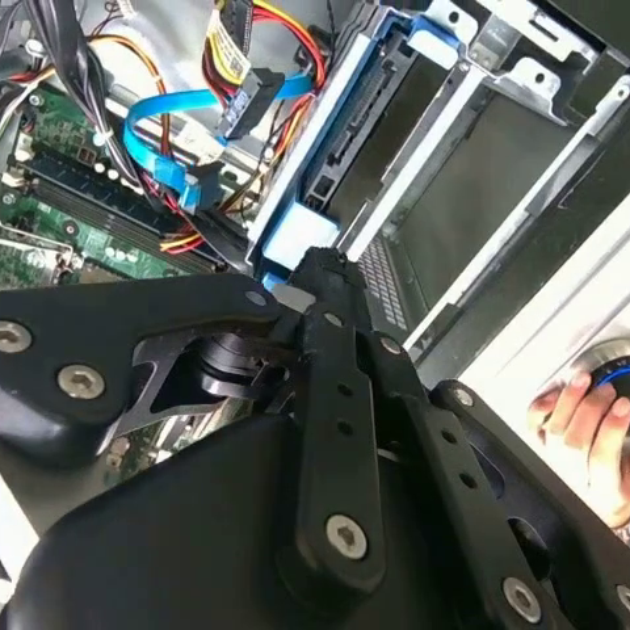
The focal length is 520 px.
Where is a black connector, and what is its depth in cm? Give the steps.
Pixel: (259, 91)
Edge pixels: (228, 139), (270, 71)
Size in pixels = √((270 - 228)² + (139 - 71)²) = 80 px
Physical size ≈ 2.4 cm
Depth = focal length · physical size / size in pixels = 520 · 2.4 / 80 = 15.6 cm
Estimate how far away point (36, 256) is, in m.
0.37
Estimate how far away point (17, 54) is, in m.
0.28
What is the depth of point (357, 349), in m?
0.13
